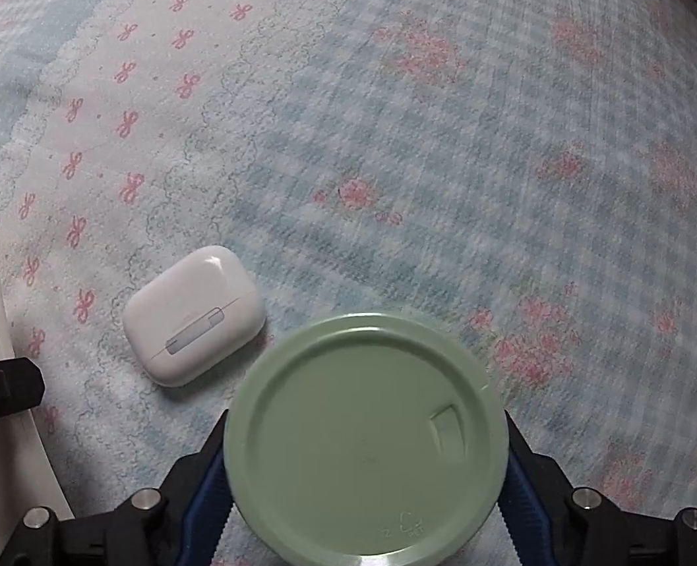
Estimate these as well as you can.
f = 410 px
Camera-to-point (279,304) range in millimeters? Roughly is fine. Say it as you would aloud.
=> one hundred sixty-four millimetres
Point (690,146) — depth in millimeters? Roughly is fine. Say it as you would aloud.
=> one hundred ninety-two millimetres
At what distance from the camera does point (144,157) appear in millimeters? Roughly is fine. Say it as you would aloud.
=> one hundred seventy-four millimetres
